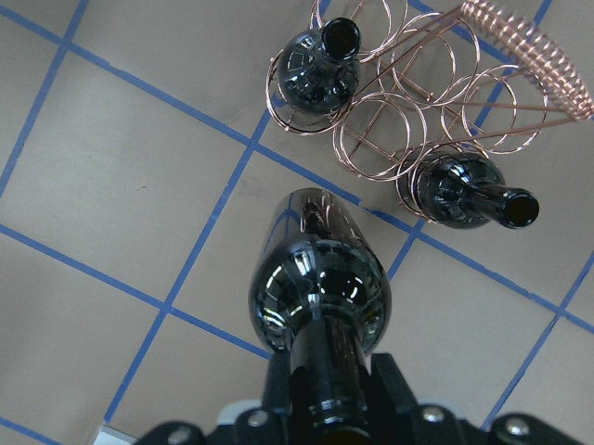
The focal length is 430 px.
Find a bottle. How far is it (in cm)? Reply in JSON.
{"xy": [318, 67], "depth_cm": 31.6}
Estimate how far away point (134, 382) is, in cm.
57.7
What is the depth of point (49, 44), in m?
0.50
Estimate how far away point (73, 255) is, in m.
0.54
